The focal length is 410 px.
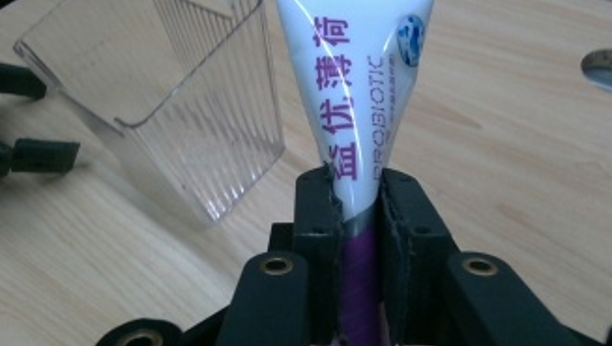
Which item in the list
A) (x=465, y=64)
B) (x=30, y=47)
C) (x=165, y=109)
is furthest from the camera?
(x=465, y=64)

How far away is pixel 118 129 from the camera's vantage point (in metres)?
0.188

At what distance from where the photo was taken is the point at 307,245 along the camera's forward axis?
0.245 ft

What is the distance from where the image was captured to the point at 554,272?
0.220m

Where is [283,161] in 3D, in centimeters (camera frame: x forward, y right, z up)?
(28.6, -1.5, 0.8)

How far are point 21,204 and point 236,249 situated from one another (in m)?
0.167

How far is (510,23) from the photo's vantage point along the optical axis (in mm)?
338

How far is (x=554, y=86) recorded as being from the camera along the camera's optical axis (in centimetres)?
29.4

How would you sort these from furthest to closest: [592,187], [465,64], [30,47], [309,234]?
[465,64] → [592,187] → [30,47] → [309,234]

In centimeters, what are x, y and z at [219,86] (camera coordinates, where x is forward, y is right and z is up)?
(20.0, -4.2, 4.2)

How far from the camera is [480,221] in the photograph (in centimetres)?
24.3

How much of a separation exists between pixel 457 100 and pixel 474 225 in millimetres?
104

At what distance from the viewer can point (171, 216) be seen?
0.899 ft

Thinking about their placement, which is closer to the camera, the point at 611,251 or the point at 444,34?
the point at 611,251

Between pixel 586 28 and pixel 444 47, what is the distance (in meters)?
0.116

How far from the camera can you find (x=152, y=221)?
0.272m

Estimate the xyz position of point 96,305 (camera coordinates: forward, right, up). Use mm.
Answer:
(243, -124, -79)

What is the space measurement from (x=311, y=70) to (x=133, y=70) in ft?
0.735

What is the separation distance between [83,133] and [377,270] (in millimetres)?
311

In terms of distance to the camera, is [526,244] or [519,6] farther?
[519,6]

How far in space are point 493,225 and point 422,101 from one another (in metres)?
0.107

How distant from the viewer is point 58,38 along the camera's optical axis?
0.230 m

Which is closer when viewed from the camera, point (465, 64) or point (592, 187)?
point (592, 187)
